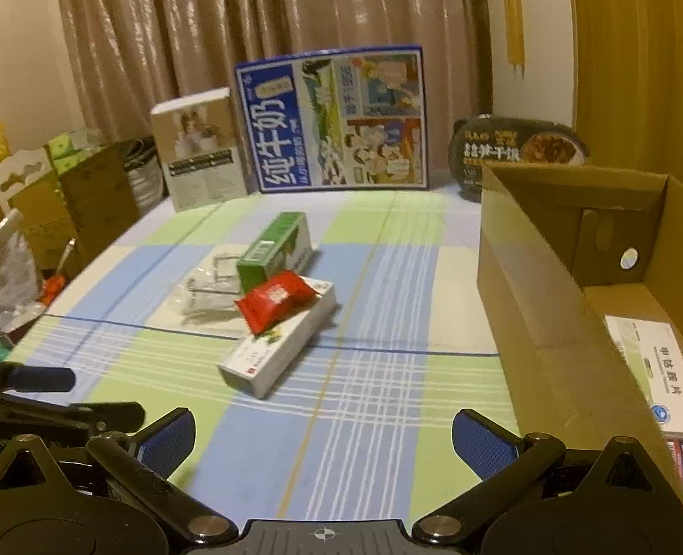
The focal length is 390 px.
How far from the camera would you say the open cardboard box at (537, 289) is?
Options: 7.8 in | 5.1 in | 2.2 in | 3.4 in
7.8 in
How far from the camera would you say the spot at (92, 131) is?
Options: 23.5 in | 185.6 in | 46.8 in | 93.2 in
46.8 in
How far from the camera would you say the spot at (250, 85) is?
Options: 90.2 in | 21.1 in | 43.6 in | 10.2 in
21.1 in
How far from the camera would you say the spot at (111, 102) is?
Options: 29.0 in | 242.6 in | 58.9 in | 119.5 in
58.9 in
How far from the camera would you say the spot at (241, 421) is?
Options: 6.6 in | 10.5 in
10.5 in
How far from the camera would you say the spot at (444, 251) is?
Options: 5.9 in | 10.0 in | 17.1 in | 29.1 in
17.1 in
